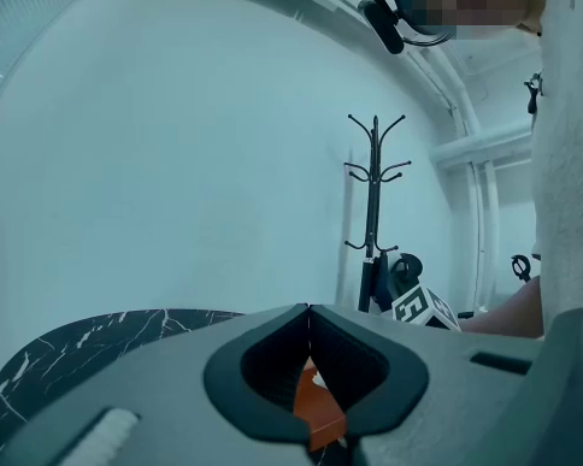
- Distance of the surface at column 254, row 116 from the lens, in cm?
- 77.9 centimeters or so.
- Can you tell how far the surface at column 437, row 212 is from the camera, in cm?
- Its depth is about 143.3 centimeters.
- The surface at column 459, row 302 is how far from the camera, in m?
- The camera is 1.378 meters from the surface at column 459, row 302.
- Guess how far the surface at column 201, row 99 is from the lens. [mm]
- Around 680 millimeters.
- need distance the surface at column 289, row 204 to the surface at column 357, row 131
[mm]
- Roughly 711 millimeters.
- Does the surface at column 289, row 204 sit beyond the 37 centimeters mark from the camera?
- Yes.
